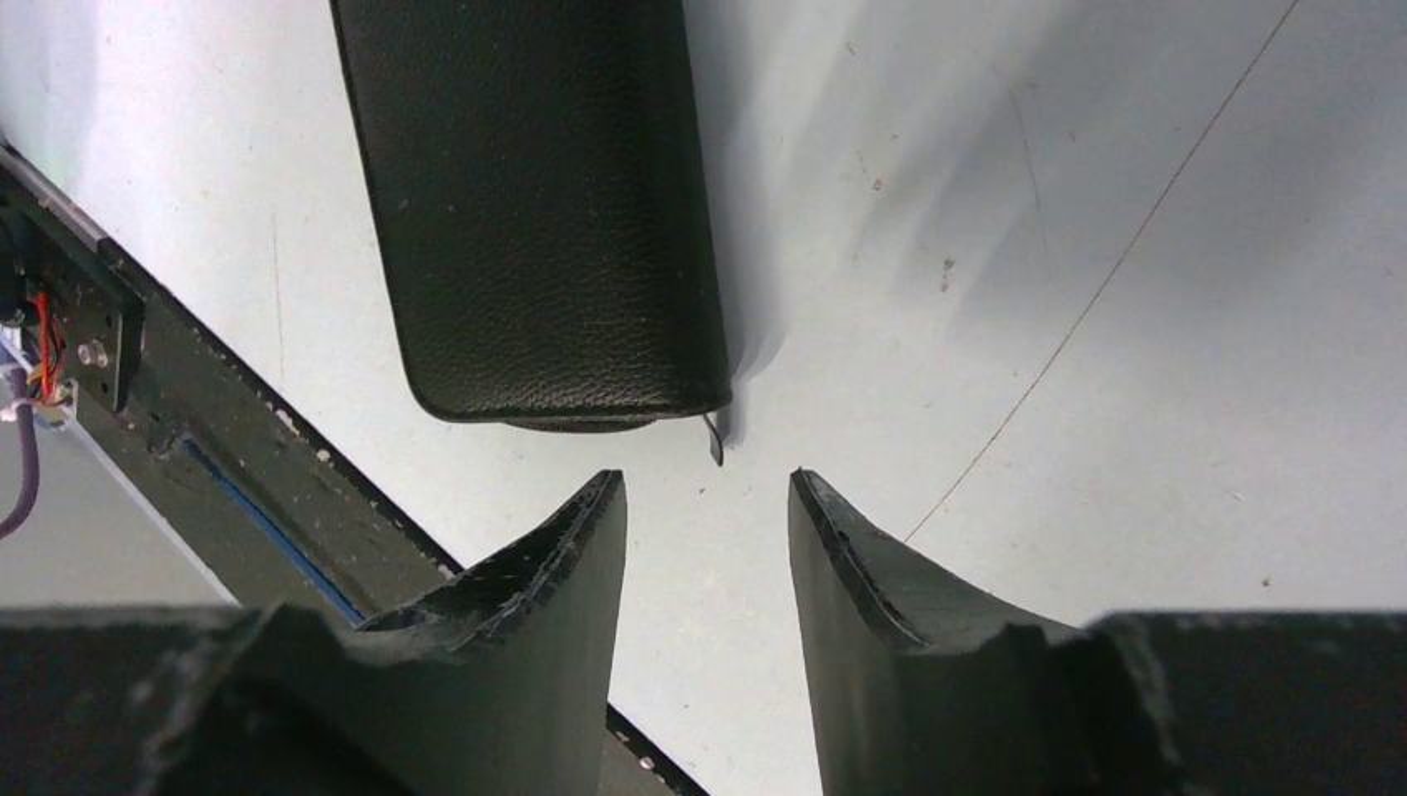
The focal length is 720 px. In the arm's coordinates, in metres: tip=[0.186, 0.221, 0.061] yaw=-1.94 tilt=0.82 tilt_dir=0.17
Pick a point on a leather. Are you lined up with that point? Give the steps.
Leather: pixel (525, 98)
Spot straight below the gripper: (795, 431)
Gap right in the picture ≈ -0.071 m
Gap up in the picture ≈ 0.087 m
Picture right, in the arm's axes = (cos(yaw), sin(yaw)) = (cos(-1.94), sin(-1.94)) = (-0.361, -0.933)
Picture up, in the arm's axes = (-sin(yaw), cos(yaw)) = (0.933, -0.361)
Move = gap right * picture right + gap up * picture up = -0.071 * (-0.361, -0.933) + 0.087 * (0.933, -0.361) = (0.107, 0.035) m
Goal = tip + move = (0.186, 0.221) + (0.107, 0.035) = (0.293, 0.256) m
Length of the move = sqrt(0.107^2 + 0.035^2) = 0.113 m
Lined up (within 0.02 m)? 0.113 >= 0.02, so no
